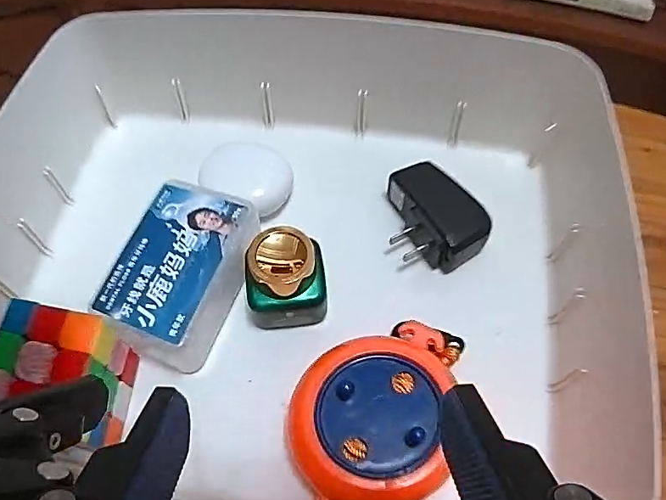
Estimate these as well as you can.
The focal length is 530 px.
> Left or right: which way does the blue-labelled floss box at (182,272) travel to reach the gold cap at (284,281) in this shot?
right
> Is the colour cube at (55,350) located up or down from the black plug charger, as seen in the picture?
down
> Fingers open to 33 mm. Is the blue-labelled floss box at (182,272) narrow enough for them? Yes or no?
no
> Would a person carrying the blue-labelled floss box at (182,272) over to the white tray at (310,26) have to move it toward the right or the left side of the photo?
right
> If the colour cube at (55,350) were slid to the blue-labelled floss box at (182,272), which way would it move in the image, down or up?
up
> If the robot picked up the colour cube at (55,350), would it need to carry it left or right to reach the black plug charger?
right
> To bring the white oval case at (246,171) to the black plug charger, is the motion to the right or to the left in the image?
right
> Would you say the black plug charger is narrower than 94 mm? Yes or no?
yes
